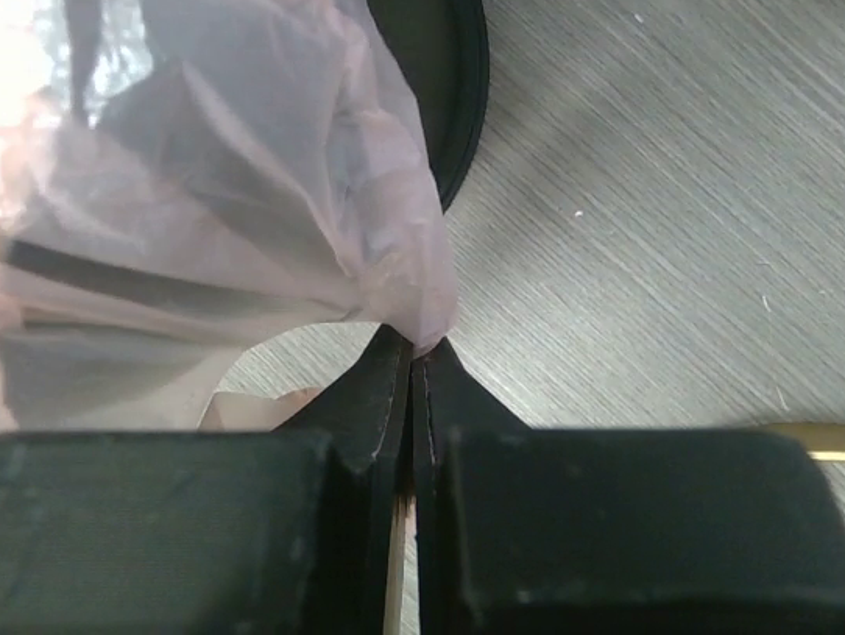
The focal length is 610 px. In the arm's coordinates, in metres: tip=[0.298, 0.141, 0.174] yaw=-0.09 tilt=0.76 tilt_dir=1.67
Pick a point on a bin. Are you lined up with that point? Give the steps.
Bin: at (443, 42)
Going straight down, the gripper lands at: (474, 254)
Error right in the picture ≈ -0.014 m
Error up in the picture ≈ 0.099 m
Picture right, in the arm's axes = (cos(yaw), sin(yaw)) = (cos(-0.09), sin(-0.09)) = (0.996, -0.090)
Picture up, in the arm's axes = (-sin(yaw), cos(yaw)) = (0.090, 0.996)
Move = error right * picture right + error up * picture up = -0.014 * (0.996, -0.090) + 0.099 * (0.090, 0.996) = (-0.005, 0.100) m
Goal = tip + move = (0.298, 0.141) + (-0.005, 0.100) = (0.293, 0.241) m
Length of the move = sqrt((-0.005)^2 + 0.100^2) = 0.100 m
Lined up (within 0.02 m)? 0.100 >= 0.02, so no
